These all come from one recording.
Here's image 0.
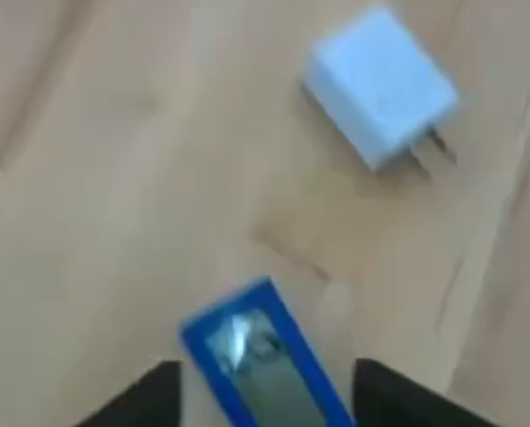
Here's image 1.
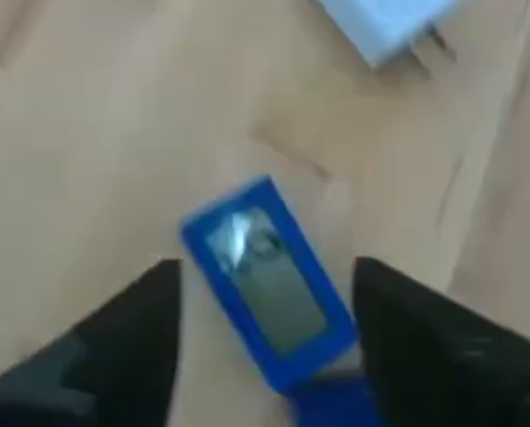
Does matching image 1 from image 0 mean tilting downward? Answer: yes
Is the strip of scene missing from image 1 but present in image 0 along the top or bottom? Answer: top
